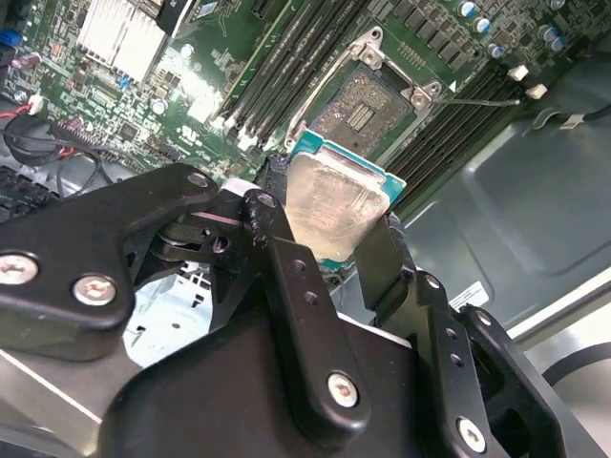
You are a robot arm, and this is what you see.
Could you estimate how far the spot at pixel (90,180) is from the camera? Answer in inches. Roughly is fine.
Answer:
Roughly 12 inches.
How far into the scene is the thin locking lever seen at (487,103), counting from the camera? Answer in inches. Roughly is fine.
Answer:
Roughly 10 inches.
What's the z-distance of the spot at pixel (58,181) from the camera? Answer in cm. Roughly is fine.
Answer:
Roughly 29 centimeters.
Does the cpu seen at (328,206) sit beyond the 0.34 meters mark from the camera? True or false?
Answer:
False.
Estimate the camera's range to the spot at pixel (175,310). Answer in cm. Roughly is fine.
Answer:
Roughly 27 centimeters.
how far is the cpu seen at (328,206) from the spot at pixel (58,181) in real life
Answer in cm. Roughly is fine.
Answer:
Roughly 25 centimeters.
